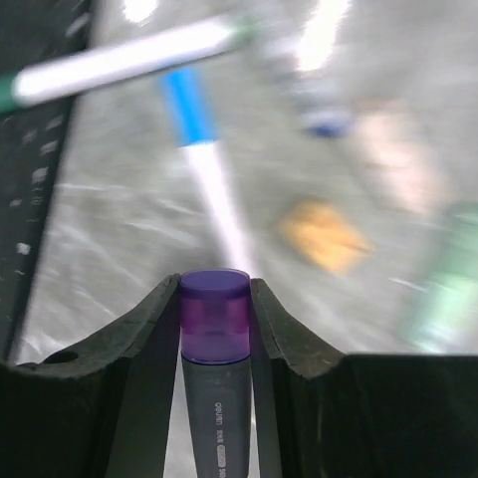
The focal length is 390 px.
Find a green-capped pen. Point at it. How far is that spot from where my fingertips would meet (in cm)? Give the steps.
Where the fingertips would meet: at (214, 285), depth: about 14.9 cm
Green-capped pen: at (93, 65), depth: about 15.3 cm
Forward = object depth - fingertip depth = 15.3 - 14.9 = 0.4 cm
Right of the fingertips: about -4.8 cm
Down from the fingertips: about -8.6 cm
Distance = sqrt(forward^2 + right^2 + down^2) = sqrt(0.4^2 + (-4.8)^2 + (-8.6)^2) = 9.9 cm
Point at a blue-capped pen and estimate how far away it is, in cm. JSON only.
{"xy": [202, 149], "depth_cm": 17.7}
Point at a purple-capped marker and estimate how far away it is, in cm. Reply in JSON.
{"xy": [216, 319], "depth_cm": 13.1}
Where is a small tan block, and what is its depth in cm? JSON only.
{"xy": [326, 234], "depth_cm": 18.2}
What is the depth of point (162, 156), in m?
0.177
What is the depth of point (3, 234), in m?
0.185
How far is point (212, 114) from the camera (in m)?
0.171
